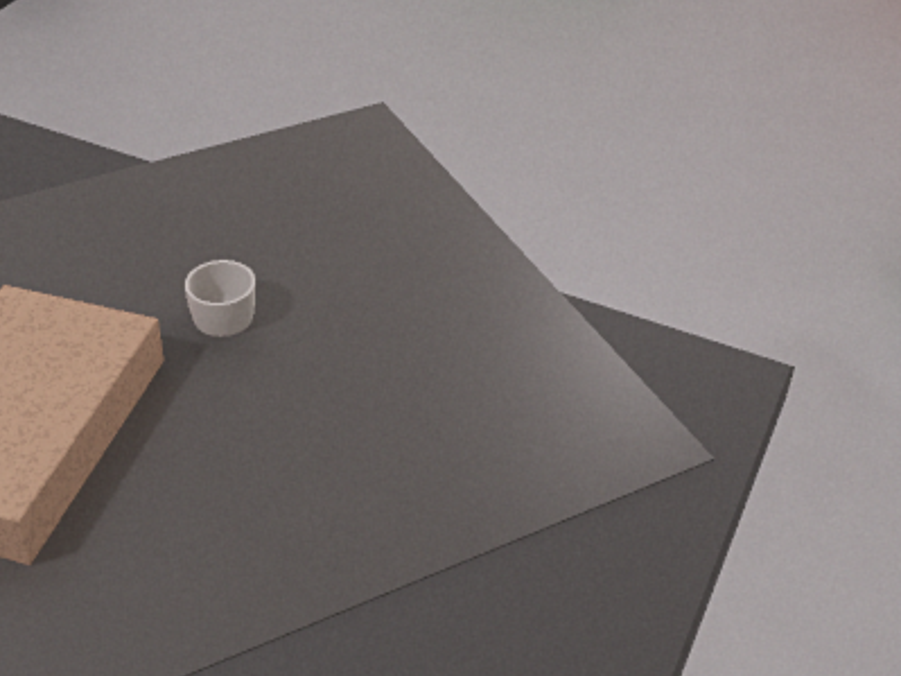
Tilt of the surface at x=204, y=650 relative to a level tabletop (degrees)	0
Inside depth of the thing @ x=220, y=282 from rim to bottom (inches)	0.9
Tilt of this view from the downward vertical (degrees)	48
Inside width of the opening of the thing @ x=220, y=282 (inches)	1.4
